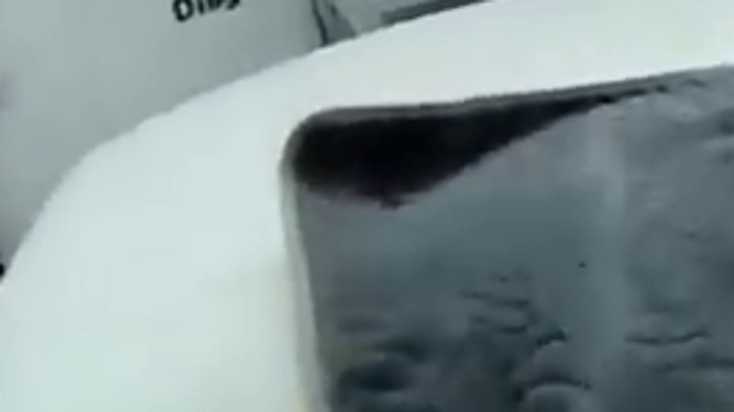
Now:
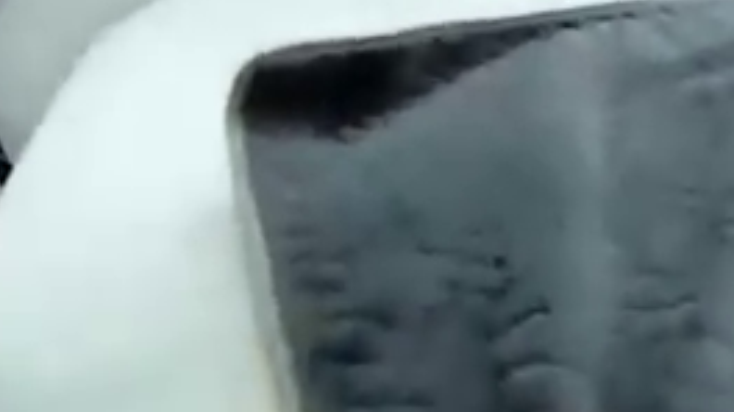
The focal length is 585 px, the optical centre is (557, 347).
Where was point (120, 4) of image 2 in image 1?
[111, 125]
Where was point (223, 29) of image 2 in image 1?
[185, 168]
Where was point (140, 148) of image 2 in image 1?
[89, 317]
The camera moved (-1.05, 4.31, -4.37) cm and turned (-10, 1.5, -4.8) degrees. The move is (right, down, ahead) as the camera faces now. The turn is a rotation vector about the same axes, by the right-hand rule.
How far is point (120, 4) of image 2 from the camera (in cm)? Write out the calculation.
Same point in image 1: (111, 125)
Lens distortion: too large to triangulate
Estimated depth: about 147.6 cm
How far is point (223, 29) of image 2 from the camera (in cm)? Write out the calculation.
Same point in image 1: (185, 168)
Lens distortion: too large to triangulate
Estimated depth: about 43.2 cm
